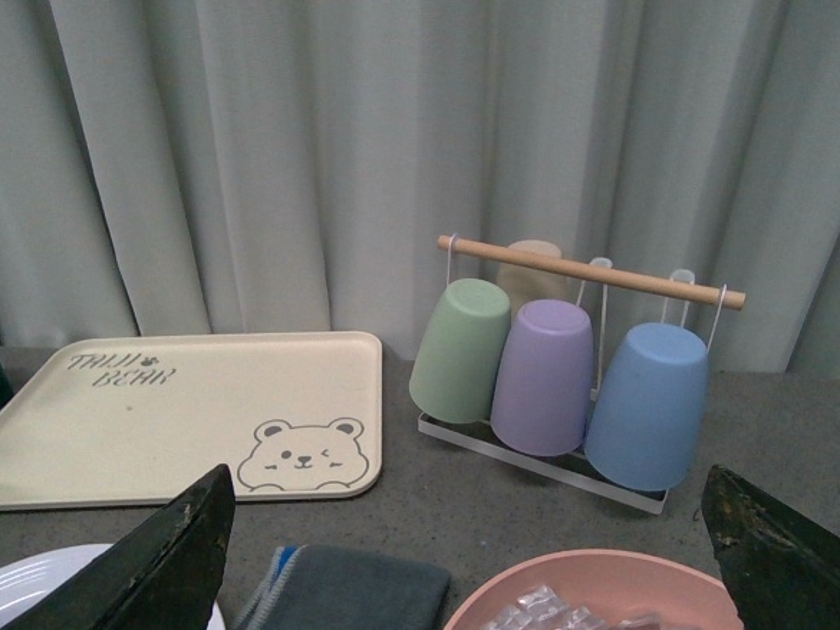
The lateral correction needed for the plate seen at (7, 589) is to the left.
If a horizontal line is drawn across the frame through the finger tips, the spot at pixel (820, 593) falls below it.
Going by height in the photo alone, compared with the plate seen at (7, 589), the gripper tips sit higher.
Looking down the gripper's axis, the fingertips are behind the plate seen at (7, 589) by 6.7 in.
